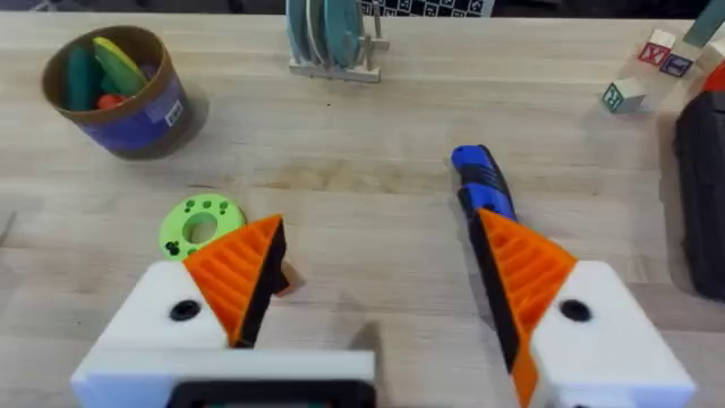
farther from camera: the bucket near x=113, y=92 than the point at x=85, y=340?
Yes
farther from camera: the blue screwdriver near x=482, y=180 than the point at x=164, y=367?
Yes
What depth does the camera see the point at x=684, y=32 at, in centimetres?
It's 59.1 centimetres away.
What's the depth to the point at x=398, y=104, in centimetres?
I'd say 55.0 centimetres.
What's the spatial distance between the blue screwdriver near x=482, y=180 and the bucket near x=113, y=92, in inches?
Roughly 17.3 inches in a straight line.
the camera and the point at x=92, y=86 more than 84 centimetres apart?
No
